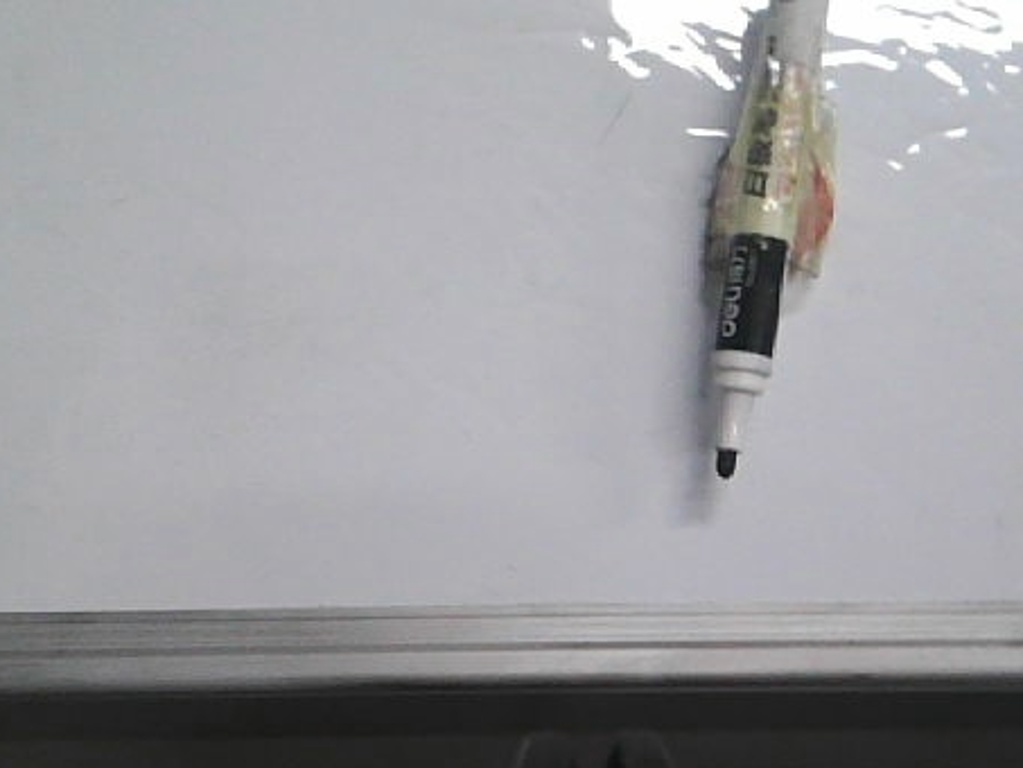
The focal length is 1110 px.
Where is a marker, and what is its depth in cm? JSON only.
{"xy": [773, 197], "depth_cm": 26.4}
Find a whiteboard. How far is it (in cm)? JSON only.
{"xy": [276, 303], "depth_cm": 28.2}
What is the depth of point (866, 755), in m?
0.31
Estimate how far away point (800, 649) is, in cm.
27.8
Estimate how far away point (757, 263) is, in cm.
26.4
